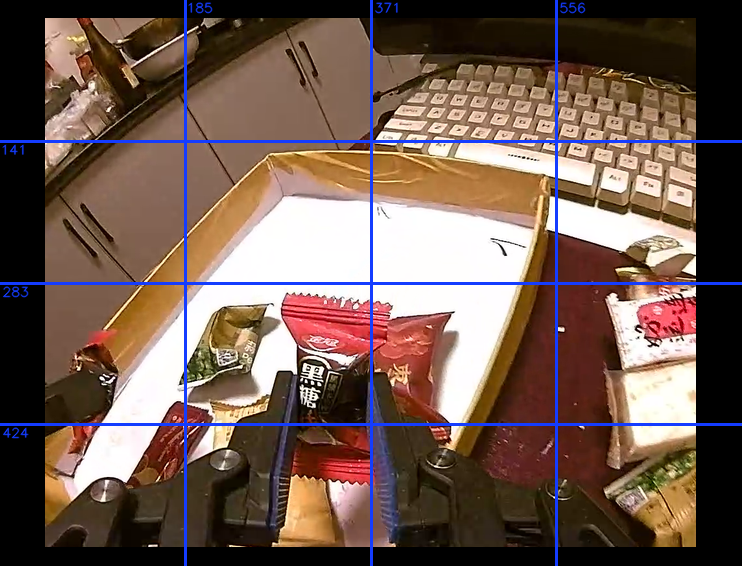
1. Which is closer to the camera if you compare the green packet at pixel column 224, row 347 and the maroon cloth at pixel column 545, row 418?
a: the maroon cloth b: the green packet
a: the maroon cloth
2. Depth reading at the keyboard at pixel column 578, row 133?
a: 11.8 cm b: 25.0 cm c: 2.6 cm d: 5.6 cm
b: 25.0 cm
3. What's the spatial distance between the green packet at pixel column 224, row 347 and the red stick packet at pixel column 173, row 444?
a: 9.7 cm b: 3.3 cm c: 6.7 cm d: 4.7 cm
c: 6.7 cm
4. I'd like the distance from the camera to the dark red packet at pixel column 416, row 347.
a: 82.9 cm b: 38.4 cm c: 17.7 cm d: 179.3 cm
c: 17.7 cm
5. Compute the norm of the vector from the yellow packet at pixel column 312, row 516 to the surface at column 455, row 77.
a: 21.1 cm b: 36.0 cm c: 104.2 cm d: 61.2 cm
b: 36.0 cm
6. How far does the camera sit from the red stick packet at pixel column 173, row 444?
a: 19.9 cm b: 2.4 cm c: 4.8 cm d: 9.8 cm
a: 19.9 cm
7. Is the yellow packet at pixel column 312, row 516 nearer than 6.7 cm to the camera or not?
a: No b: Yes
a: No
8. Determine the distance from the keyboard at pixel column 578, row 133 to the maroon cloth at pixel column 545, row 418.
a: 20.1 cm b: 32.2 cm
a: 20.1 cm
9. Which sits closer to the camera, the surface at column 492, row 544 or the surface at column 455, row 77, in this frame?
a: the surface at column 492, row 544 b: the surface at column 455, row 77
a: the surface at column 492, row 544
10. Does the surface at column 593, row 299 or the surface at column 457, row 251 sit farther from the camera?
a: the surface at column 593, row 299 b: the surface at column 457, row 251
b: the surface at column 457, row 251
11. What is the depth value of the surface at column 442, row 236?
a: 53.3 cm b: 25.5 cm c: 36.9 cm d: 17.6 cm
b: 25.5 cm
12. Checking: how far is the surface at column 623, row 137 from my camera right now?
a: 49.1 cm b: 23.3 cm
b: 23.3 cm
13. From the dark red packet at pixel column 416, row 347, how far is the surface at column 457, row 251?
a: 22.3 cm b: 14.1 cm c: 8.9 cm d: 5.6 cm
c: 8.9 cm
